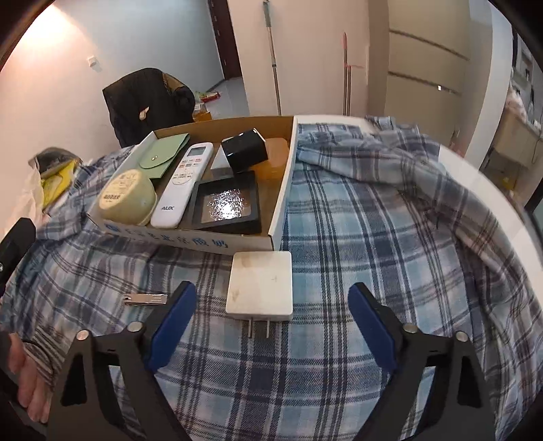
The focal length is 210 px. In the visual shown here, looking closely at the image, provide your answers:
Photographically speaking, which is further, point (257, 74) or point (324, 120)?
point (257, 74)

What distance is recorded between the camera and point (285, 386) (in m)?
0.11

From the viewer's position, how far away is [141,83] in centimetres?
92.5

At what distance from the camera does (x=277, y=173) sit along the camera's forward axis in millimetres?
218

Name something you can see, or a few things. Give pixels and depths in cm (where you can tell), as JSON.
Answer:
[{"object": "black cube", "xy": [244, 151], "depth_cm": 19.5}, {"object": "cardboard box", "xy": [277, 217], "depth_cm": 14.8}, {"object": "black frame case", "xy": [225, 203], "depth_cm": 19.9}, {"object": "round white table", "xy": [491, 203]}, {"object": "plaid cloth", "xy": [373, 237], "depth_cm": 17.4}, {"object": "round yellow tin", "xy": [127, 198], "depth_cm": 17.7}]

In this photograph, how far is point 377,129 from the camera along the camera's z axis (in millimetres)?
290

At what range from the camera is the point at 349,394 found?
0.10m

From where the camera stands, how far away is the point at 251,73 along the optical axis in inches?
49.02

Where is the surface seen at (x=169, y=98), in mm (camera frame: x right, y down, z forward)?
(-667, -849, 1071)

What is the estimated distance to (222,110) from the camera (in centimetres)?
229.5

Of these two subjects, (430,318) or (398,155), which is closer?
(430,318)

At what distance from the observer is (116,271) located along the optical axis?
0.580 ft

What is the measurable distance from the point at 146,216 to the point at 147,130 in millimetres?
1344

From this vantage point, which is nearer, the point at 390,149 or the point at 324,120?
the point at 390,149

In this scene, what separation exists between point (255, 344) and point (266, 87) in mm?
1639

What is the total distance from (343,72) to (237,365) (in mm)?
1624

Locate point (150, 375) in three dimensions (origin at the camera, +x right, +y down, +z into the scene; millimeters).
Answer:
(-36, 44, 42)

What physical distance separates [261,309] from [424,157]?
0.24 meters
